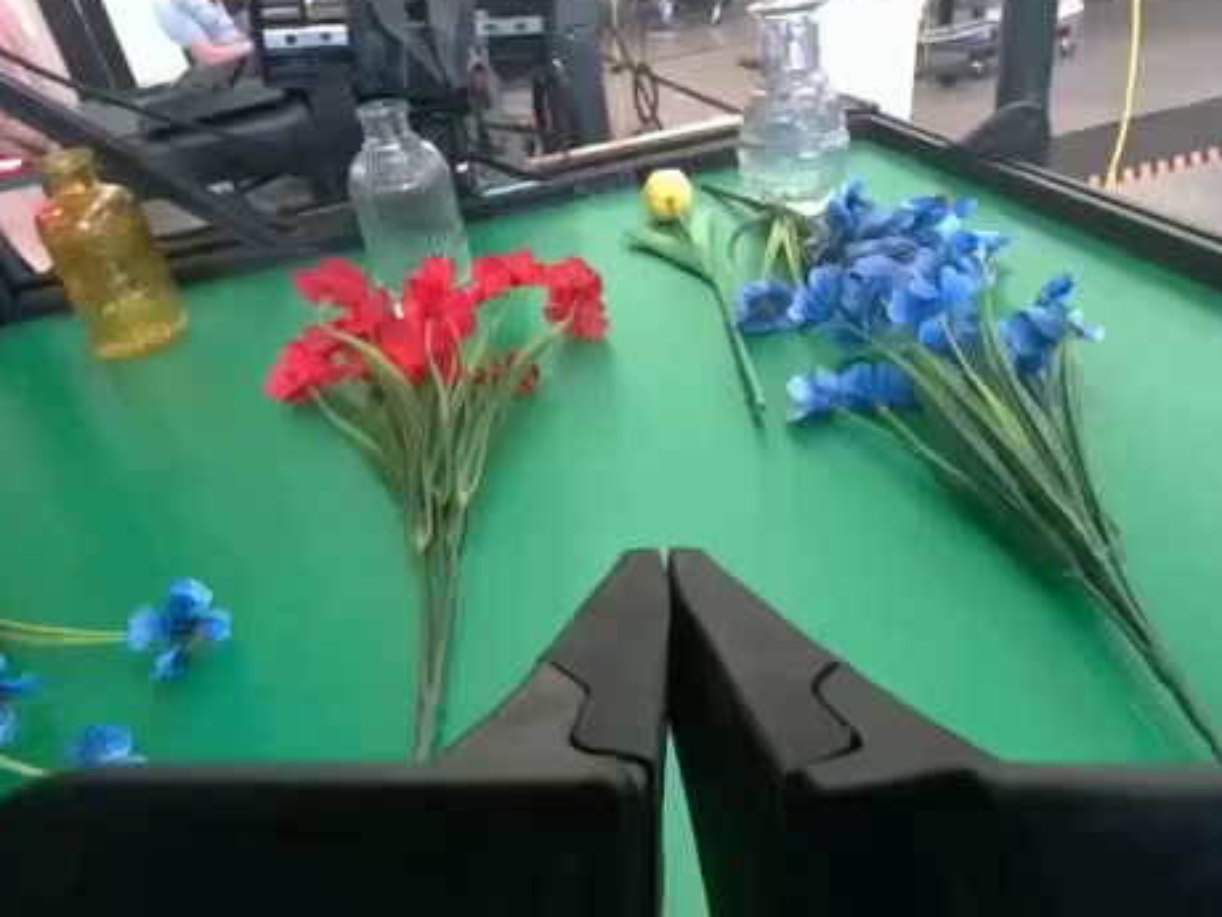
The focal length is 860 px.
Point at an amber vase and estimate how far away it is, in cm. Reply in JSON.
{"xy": [110, 253], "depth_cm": 54.1}
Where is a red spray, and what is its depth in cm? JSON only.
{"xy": [431, 320], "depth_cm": 41.3}
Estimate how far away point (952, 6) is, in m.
4.24
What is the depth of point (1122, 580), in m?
0.27
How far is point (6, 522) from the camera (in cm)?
40.2
